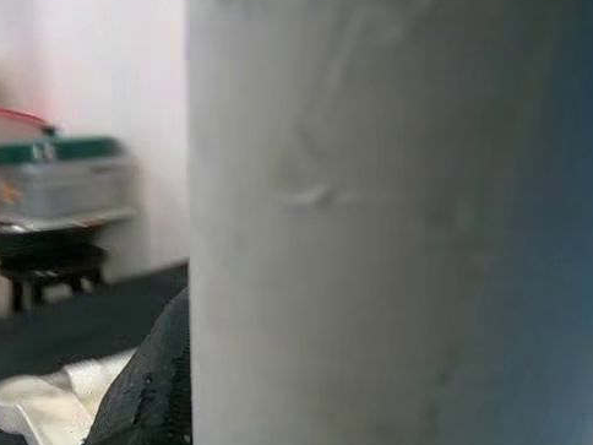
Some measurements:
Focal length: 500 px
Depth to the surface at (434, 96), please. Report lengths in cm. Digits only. 4.4
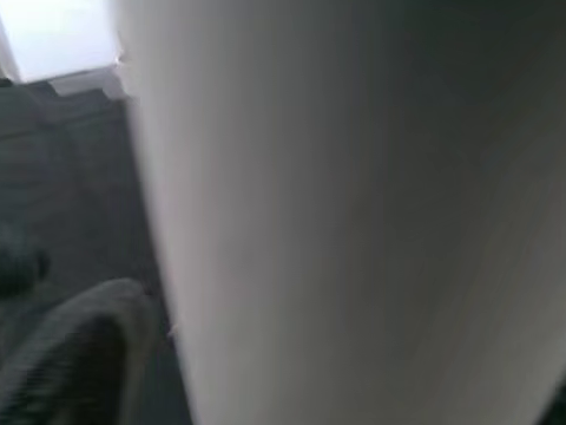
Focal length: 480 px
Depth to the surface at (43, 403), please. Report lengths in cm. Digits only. 5.8
